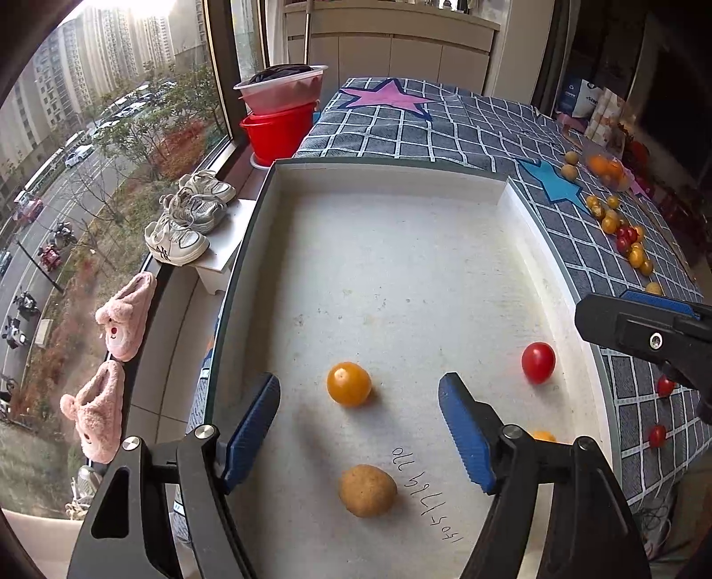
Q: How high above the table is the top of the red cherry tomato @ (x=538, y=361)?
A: The top of the red cherry tomato @ (x=538, y=361) is 2.4 cm above the table.
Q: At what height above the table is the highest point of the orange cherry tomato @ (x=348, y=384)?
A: The top of the orange cherry tomato @ (x=348, y=384) is 2.5 cm above the table.
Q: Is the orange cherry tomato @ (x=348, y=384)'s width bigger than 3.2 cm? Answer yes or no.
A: no
